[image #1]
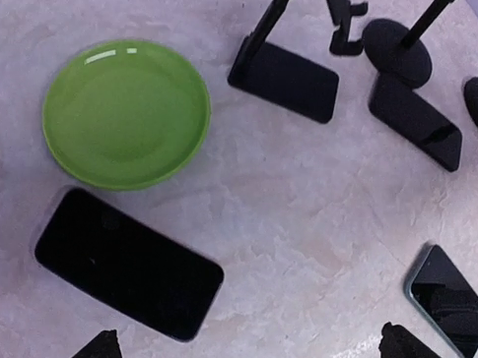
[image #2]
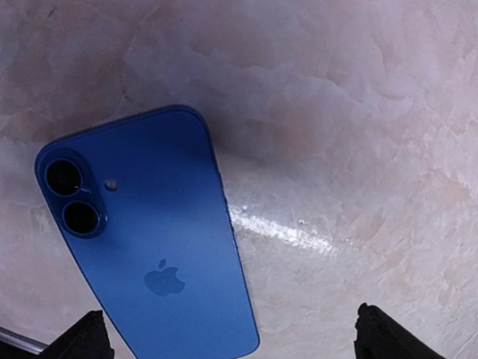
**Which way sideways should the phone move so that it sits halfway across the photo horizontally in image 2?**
right

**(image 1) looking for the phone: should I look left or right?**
left

